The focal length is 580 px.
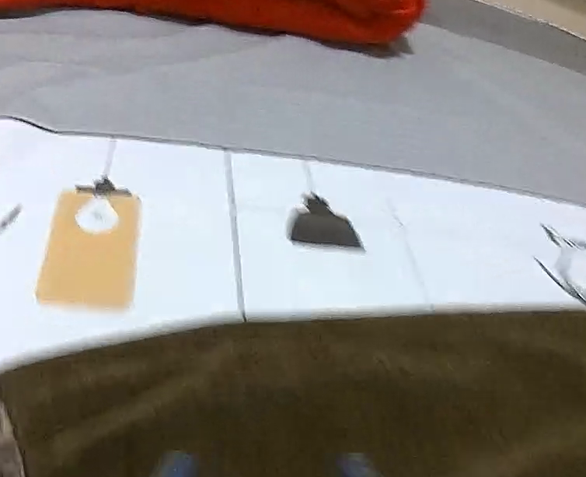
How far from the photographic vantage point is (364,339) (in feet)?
1.120

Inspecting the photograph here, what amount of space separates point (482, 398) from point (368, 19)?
55.5cm

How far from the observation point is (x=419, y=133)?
0.612 m

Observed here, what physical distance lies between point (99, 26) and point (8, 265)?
424 mm

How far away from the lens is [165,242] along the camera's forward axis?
0.389m

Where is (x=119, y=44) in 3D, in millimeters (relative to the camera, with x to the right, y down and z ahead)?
(-195, -228, 623)

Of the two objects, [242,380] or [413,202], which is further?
[413,202]

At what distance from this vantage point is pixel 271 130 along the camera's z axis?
21.27 inches

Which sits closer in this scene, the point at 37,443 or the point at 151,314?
the point at 37,443

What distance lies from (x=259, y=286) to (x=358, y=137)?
0.249m

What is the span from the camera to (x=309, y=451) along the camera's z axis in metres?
0.271

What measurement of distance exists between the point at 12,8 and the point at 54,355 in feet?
1.922

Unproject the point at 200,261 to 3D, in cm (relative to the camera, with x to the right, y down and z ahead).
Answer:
(-6.1, 1.5, 38.2)

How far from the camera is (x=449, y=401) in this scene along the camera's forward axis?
318 millimetres

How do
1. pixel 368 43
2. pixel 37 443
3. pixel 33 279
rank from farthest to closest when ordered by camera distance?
pixel 368 43 → pixel 33 279 → pixel 37 443

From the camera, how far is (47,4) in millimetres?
664

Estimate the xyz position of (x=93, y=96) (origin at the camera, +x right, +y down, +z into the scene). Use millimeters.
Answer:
(-187, -140, 522)

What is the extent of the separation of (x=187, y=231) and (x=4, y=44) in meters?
0.385

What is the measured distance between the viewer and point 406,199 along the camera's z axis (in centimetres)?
50.2

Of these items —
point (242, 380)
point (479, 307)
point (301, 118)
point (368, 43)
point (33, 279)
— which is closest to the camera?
point (242, 380)

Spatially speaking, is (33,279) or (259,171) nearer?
(33,279)

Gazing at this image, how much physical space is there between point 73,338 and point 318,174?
0.262m

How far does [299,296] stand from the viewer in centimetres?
37.9
